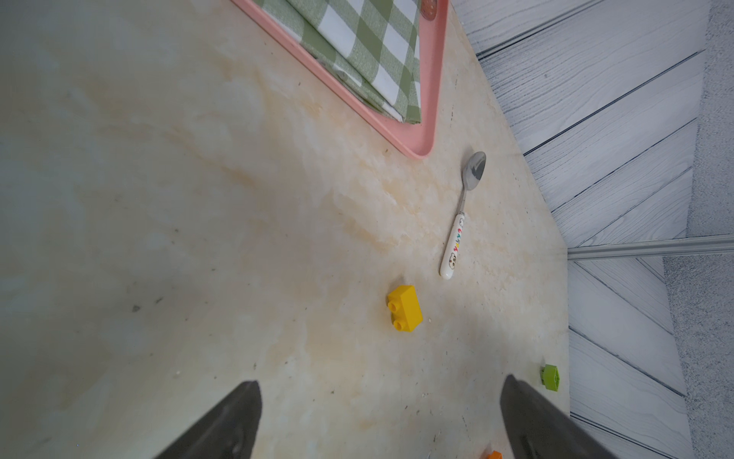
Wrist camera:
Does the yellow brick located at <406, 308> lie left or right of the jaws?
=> right
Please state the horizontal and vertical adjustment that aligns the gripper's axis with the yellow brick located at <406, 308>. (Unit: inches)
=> right: 1.0, down: 2.1
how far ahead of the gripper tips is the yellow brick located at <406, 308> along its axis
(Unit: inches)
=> 4.1
